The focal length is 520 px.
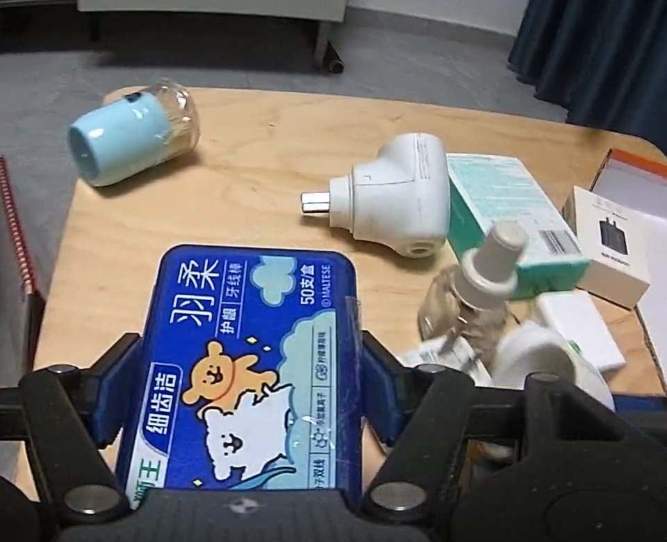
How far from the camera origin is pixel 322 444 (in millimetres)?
107

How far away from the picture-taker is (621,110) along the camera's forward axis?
121.9 centimetres

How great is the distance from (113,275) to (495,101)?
139.9cm

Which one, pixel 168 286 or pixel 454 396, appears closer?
pixel 454 396

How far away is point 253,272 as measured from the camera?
0.439 feet

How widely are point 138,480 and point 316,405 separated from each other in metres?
0.042

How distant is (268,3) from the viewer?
3.406 feet

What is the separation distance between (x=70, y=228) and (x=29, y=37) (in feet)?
4.244

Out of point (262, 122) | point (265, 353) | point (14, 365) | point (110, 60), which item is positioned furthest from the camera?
point (110, 60)

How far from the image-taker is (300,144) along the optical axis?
1.217 ft

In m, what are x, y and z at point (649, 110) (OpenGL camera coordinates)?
(0.824, 0.382, -1.114)

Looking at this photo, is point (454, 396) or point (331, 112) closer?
point (454, 396)

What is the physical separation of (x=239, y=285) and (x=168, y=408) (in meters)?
0.037

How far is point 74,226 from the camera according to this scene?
0.274 m

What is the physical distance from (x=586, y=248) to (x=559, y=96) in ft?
4.640

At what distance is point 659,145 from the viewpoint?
114.5 centimetres

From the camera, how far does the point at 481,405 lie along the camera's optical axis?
9.7 centimetres

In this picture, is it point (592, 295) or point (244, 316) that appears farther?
point (592, 295)

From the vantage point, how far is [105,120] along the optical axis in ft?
0.871

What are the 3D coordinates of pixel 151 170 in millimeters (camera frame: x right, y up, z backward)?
(-117, 64, -318)

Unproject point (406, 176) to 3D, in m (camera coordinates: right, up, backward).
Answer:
(0.037, 0.046, -0.257)

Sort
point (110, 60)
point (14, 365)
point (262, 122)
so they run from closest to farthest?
point (262, 122)
point (14, 365)
point (110, 60)

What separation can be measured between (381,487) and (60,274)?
0.238 m
